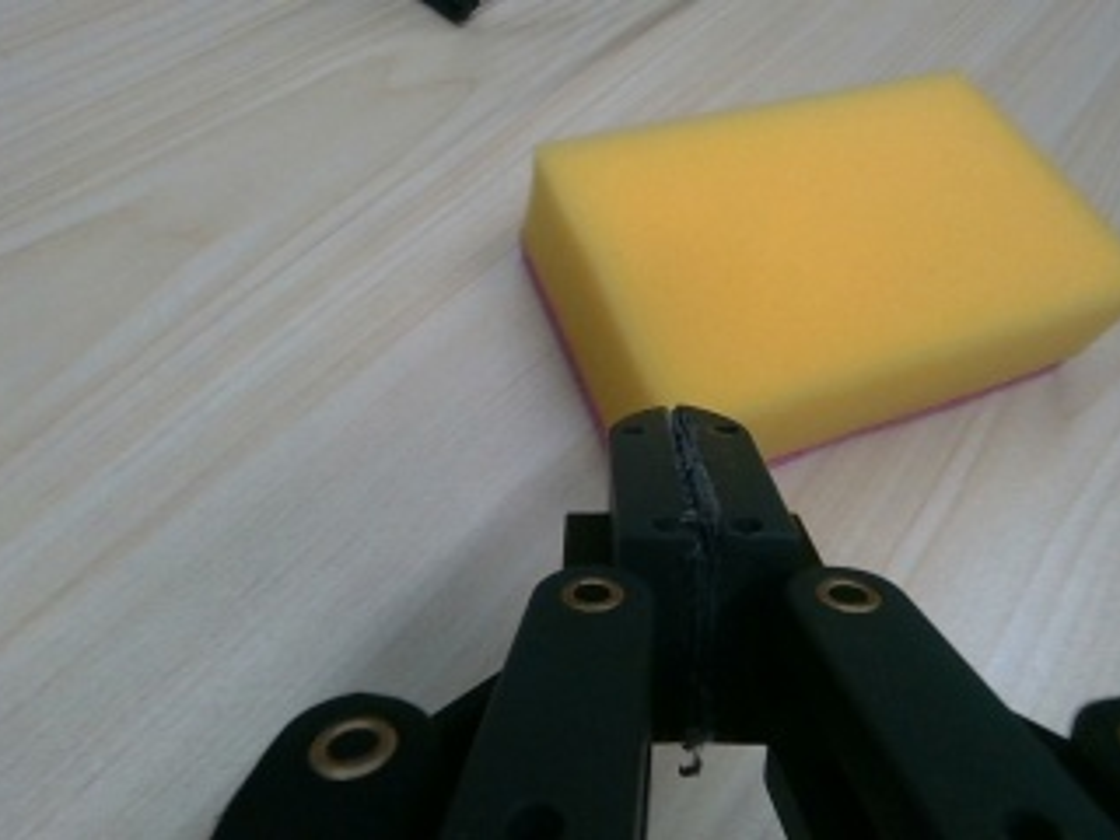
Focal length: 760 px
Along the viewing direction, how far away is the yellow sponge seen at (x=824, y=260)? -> 146 millimeters
